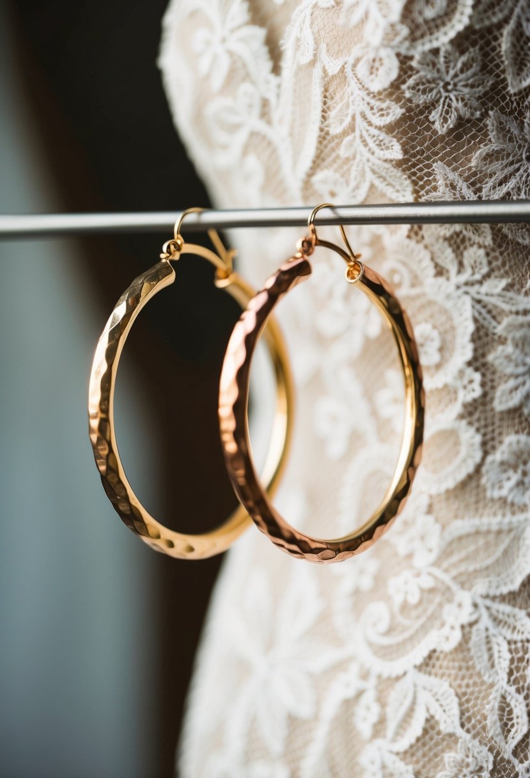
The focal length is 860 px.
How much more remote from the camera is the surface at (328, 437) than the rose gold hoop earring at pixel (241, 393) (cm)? 5.5
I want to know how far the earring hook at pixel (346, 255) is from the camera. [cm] 12.1
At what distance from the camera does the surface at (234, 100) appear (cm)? 14.6
